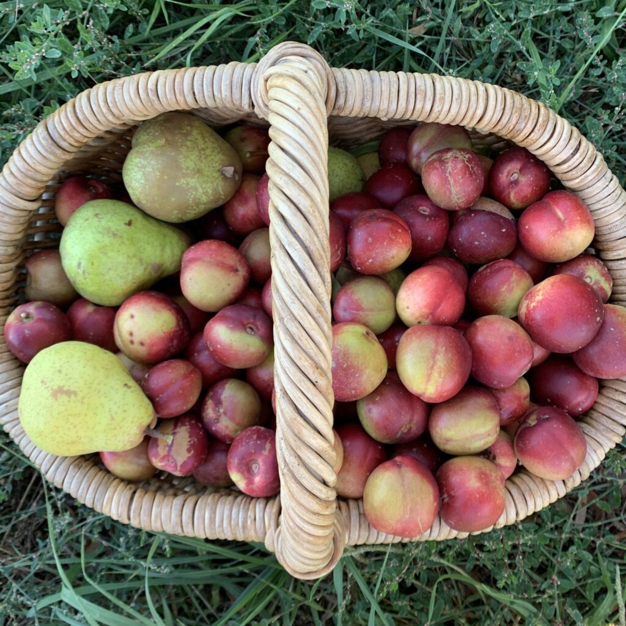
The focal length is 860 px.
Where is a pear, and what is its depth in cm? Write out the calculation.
Location: (81, 401)
Edges: (22, 381), (151, 423)
Span in pixels = √((151 − 22)² + (423 − 381)²) = 136 px
Actual span ≈ 8.8 cm
Depth = focal length × actual span ÷ span in pixels = 860 × 8.8 ÷ 136 = 55.6 cm
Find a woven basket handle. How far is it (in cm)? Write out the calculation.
Location: (301, 305)
Edges: (290, 42), (309, 575)
Span in pixels = √((309 − 290)² + (575 − 42)²) = 533 px
Actual span ≈ 30.7 cm
Depth = focal length × actual span ÷ span in pixels = 860 × 30.7 ÷ 533 = 49.5 cm
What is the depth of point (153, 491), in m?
0.59
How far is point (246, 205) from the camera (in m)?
0.64
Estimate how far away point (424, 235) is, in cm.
61.0
